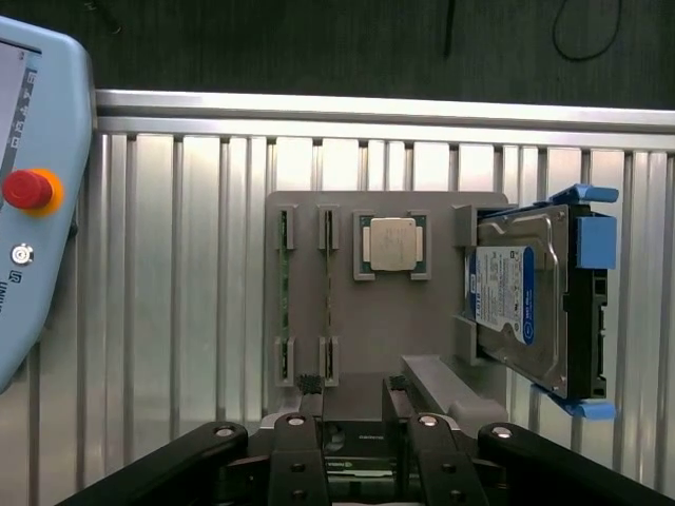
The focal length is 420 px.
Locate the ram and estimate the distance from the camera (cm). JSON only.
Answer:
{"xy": [328, 290], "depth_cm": 34.8}

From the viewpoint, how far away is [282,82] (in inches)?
46.89

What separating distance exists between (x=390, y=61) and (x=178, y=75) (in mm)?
612

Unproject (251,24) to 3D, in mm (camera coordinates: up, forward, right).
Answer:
(674, 1190, -246)

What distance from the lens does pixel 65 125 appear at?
0.32 meters

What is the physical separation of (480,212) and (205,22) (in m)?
1.18

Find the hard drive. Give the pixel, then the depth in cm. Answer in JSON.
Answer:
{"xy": [527, 300], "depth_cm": 24.6}

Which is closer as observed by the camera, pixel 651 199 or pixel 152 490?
pixel 152 490

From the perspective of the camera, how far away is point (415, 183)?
0.36 meters

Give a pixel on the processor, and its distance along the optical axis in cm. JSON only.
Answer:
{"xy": [392, 246], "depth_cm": 34.2}

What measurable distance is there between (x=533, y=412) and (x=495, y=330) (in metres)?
0.14

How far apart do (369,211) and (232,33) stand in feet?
3.58

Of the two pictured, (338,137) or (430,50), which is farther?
(430,50)

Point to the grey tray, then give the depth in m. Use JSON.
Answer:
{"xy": [380, 317], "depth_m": 0.355}

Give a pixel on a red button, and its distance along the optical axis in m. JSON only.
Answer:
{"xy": [29, 190], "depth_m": 0.300}

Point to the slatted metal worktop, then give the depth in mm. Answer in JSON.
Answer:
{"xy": [180, 265], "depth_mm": 357}

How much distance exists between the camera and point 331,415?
353 mm

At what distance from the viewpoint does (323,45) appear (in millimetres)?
1199

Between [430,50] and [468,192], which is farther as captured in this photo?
[430,50]

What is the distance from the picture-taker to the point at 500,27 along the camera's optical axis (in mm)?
1229

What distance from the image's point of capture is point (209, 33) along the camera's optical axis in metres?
1.18

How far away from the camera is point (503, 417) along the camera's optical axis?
0.726 feet

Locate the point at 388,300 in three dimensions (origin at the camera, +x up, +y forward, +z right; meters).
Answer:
(-0.037, 0.355, 0.044)
